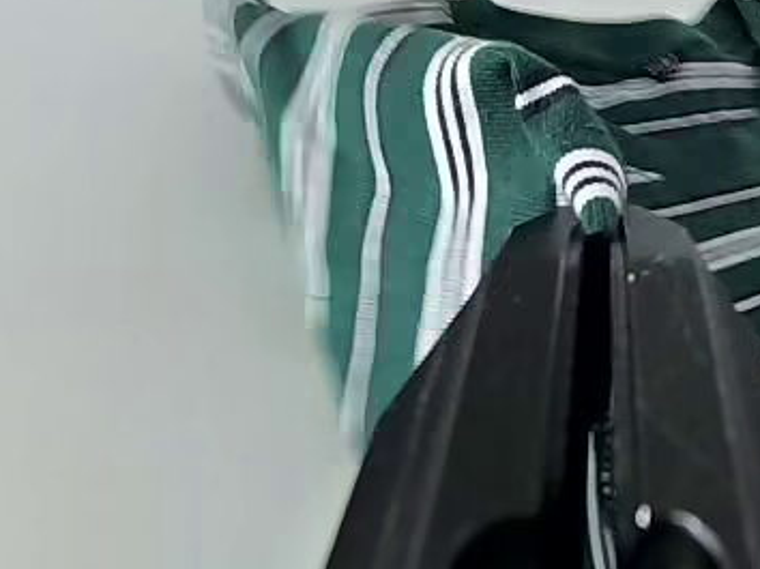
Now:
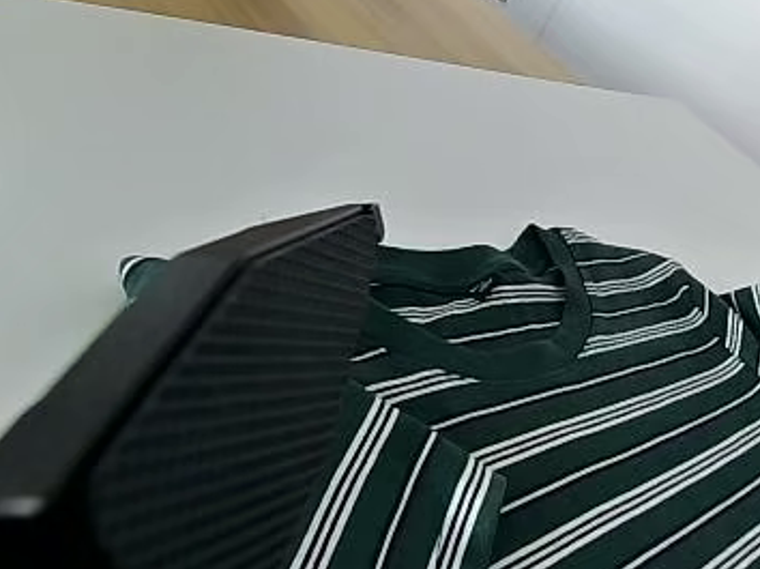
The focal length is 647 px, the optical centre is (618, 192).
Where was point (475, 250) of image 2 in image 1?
[654, 24]
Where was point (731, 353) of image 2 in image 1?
out of view
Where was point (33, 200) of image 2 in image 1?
out of view
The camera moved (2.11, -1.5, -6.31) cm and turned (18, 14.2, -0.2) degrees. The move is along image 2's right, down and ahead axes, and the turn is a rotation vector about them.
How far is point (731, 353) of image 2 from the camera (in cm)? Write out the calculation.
Match in image 1: out of view, so can't triangulate
Depth ≈ 39.4 cm
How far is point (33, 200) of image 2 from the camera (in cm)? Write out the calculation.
Match in image 1: out of view, so can't triangulate
Depth ≈ 22.6 cm
